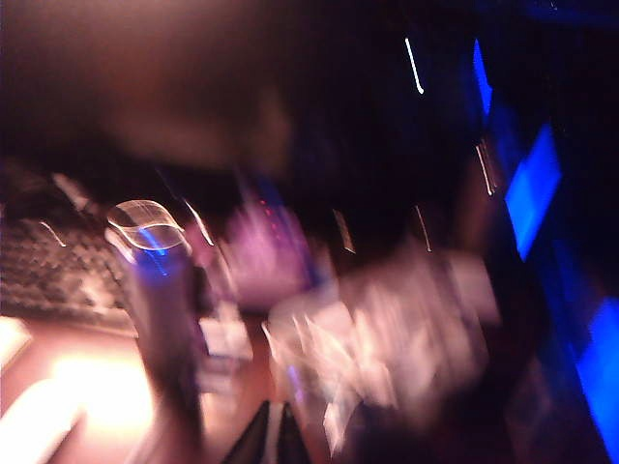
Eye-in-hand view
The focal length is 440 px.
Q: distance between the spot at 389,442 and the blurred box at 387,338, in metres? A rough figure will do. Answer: 0.11
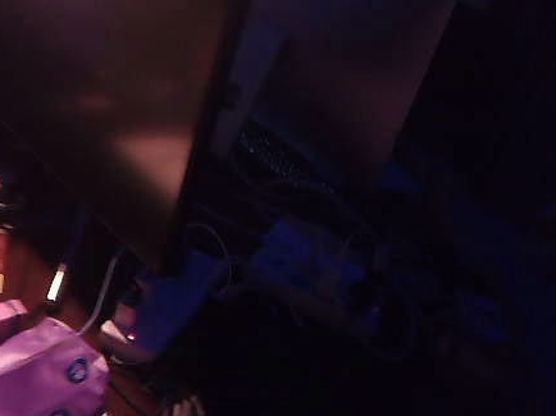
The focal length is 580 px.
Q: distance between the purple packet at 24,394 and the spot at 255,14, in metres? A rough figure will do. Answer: 0.94
